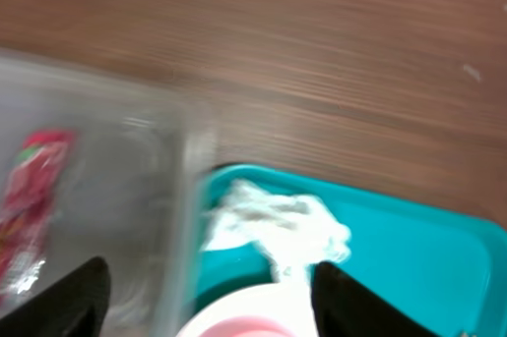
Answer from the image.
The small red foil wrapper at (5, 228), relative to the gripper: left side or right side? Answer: It's left for the small red foil wrapper at (5, 228).
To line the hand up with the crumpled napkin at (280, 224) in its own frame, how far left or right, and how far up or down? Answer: In gripper coordinates, pointing the fingers straight at the crumpled napkin at (280, 224) calls for a shift of 5.3 cm right and 8.3 cm down.
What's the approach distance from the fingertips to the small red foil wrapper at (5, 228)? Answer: That'd be 12.3 cm.
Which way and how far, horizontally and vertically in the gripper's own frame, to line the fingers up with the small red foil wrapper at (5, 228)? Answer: To line the gripper up with the small red foil wrapper at (5, 228) in its own frame, it should move 15.7 cm left and 8.0 cm down.
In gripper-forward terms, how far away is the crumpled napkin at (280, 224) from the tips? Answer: Approximately 13.2 cm.
